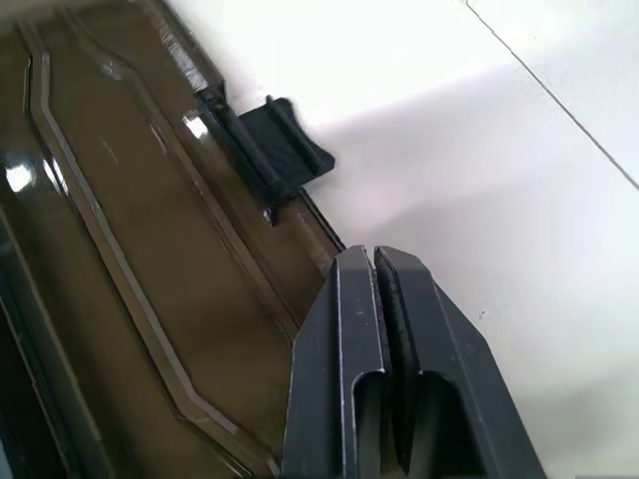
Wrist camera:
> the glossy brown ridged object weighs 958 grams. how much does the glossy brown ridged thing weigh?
it weighs 958 grams.
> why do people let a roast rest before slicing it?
resting it helps the meat hold onto its juices when you cut it.
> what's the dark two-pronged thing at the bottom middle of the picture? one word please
gripper
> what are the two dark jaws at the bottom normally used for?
grabbing and holding things
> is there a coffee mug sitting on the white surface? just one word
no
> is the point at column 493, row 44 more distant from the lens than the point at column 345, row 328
yes
